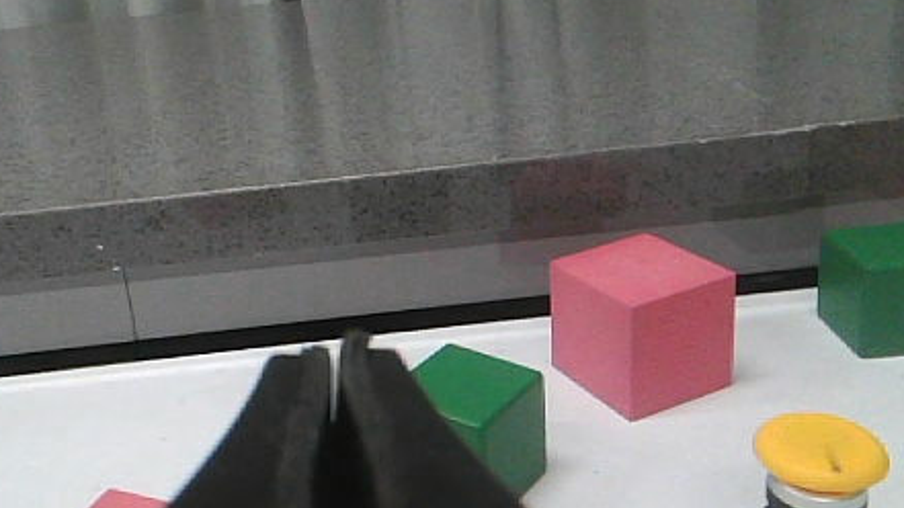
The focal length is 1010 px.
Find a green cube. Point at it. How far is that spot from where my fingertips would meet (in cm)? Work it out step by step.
Where the fingertips would meet: pixel (327, 475), depth: about 11.6 cm
Green cube: pixel (892, 281), depth: about 47.2 cm
Forward = object depth - fingertip depth = 47.2 - 11.6 = 35.6 cm
Right of the fingertips: about 26.0 cm
Down from the fingertips: about 1.0 cm
Distance = sqrt(forward^2 + right^2 + down^2) = sqrt(35.6^2 + 26.0^2 + 1.0^2) = 44.1 cm
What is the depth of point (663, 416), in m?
0.46
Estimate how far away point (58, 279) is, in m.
0.54
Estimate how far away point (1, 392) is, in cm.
53.9
